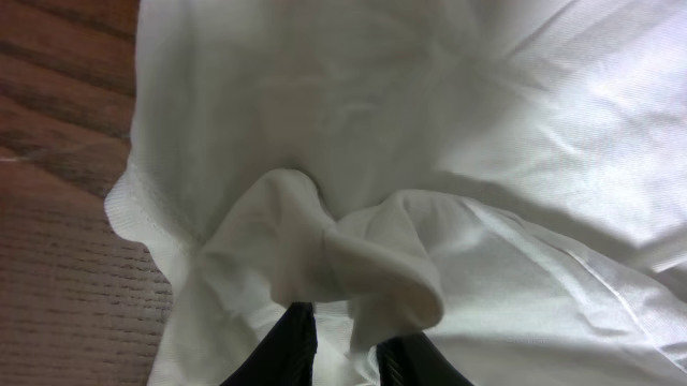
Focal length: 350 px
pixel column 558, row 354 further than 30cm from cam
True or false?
False
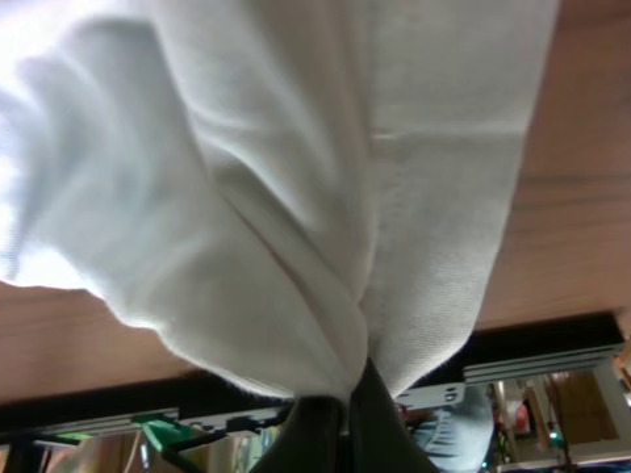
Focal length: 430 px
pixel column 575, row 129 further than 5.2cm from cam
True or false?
True
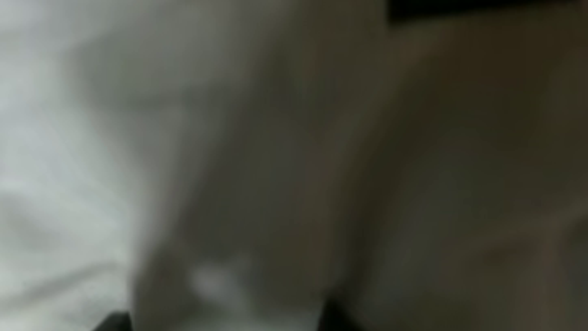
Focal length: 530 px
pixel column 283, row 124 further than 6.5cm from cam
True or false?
True
